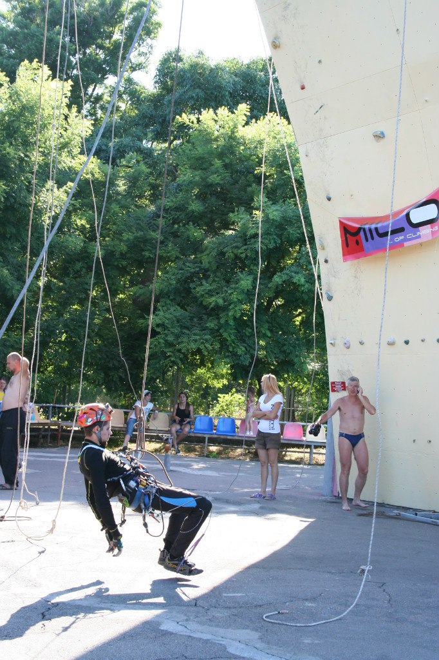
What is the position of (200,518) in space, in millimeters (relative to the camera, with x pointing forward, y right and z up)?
(6305, -161, -1593)

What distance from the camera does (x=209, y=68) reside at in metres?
28.6

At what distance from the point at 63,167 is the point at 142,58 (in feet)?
45.9

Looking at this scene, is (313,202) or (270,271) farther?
(270,271)

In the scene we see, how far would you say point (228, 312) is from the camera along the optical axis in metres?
20.6

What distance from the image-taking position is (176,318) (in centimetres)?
2105

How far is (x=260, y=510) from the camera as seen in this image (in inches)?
402

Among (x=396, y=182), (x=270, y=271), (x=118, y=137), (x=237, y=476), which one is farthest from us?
(x=118, y=137)

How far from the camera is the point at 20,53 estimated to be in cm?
2945

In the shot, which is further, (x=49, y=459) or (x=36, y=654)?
(x=49, y=459)

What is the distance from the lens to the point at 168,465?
1441cm

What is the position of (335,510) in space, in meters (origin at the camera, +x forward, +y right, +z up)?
(10.67, 1.65, -2.58)

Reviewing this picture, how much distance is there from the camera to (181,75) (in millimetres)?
28750

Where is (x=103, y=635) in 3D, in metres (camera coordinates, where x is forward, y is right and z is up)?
(4.62, -0.72, -1.90)

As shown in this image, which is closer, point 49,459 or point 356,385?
point 356,385

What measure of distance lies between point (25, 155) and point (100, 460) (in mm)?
15429

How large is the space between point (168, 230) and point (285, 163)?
13.4ft

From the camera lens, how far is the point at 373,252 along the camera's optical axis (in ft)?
35.1

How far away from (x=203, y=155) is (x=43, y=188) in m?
5.13

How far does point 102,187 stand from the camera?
23531 mm

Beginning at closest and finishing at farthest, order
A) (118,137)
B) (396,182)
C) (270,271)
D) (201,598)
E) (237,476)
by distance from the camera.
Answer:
(201,598), (396,182), (237,476), (270,271), (118,137)

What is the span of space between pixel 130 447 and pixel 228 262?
5984mm

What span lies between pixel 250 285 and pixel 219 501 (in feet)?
32.9
